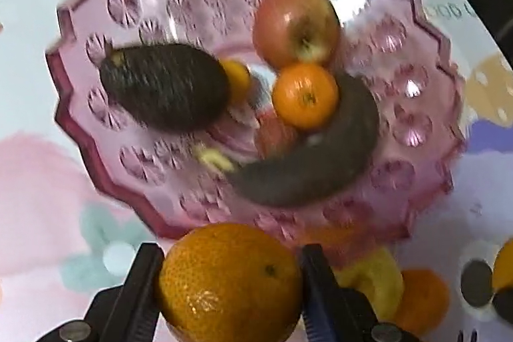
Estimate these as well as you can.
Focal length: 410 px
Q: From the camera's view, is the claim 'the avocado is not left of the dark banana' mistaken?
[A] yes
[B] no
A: A
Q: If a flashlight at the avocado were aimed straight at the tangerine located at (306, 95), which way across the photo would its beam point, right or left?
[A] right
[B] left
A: A
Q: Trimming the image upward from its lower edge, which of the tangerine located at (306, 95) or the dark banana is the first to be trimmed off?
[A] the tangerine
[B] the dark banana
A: B
